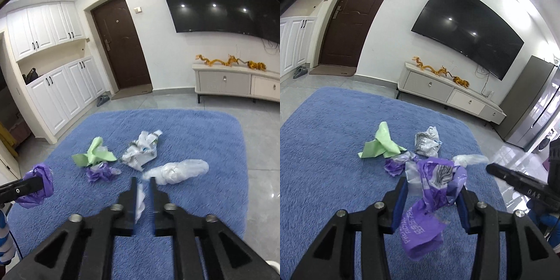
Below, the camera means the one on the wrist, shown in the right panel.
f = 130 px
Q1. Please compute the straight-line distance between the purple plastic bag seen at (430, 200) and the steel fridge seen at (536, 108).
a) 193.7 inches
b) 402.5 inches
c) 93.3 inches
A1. c)

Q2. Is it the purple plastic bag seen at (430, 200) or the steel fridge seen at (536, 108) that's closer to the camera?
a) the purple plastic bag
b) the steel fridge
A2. a)

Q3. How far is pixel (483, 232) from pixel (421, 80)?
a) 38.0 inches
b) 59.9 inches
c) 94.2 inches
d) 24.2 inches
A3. b)

